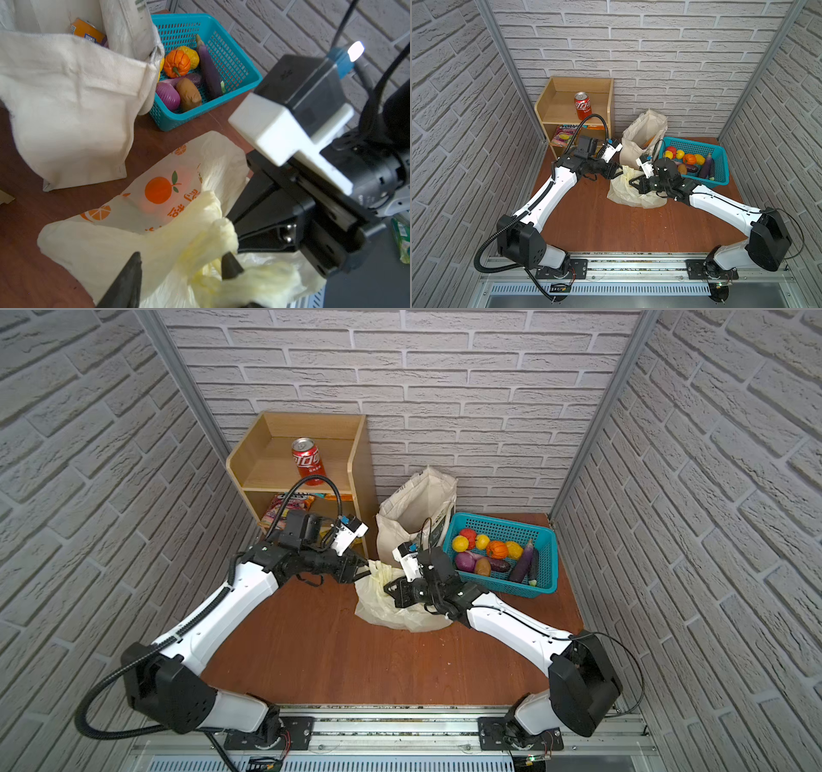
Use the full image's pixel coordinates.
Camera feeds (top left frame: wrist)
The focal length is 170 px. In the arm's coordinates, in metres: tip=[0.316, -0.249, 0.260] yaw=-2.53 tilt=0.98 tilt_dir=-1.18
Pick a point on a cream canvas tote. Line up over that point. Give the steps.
Cream canvas tote: at (68, 107)
Going straight down, the gripper lands at: (136, 259)
Offset right in the image ≈ -0.100 m
Offset up in the image ≈ 0.129 m
Image right, in the arm's axes = (cos(yaw), sin(yaw)) = (cos(-2.53), sin(-2.53)) = (-0.819, -0.574)
Image up, in the arm's axes = (-sin(yaw), cos(yaw)) = (0.574, -0.819)
Move = offset right × image right + offset up × image up = -0.100 × (-0.819, -0.574) + 0.129 × (0.574, -0.819) = (0.156, -0.048) m
Goal = tip + move = (0.316, -0.249) + (0.156, -0.048) = (0.472, -0.297) m
Distance to move = √(0.156² + (-0.048)²) = 0.163 m
Lined up to begin with (within 0.02 m)? 0.163 ≥ 0.02, so no
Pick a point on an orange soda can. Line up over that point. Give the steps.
Orange soda can: at (85, 31)
Going straight down, the gripper lands at: (136, 259)
Offset right in the image ≈ -0.143 m
Offset up in the image ≈ 0.345 m
Image right, in the arm's axes = (cos(yaw), sin(yaw)) = (cos(-2.53), sin(-2.53)) = (-0.819, -0.574)
Image up, in the arm's axes = (-sin(yaw), cos(yaw)) = (0.574, -0.819)
Move = offset right × image right + offset up × image up = -0.143 × (-0.819, -0.574) + 0.345 × (0.574, -0.819) = (0.315, -0.200) m
Goal = tip + move = (0.316, -0.249) + (0.315, -0.200) = (0.631, -0.449) m
Distance to move = √(0.315² + (-0.200)²) = 0.373 m
Lined up to begin with (within 0.02 m)? 0.373 ≥ 0.02, so no
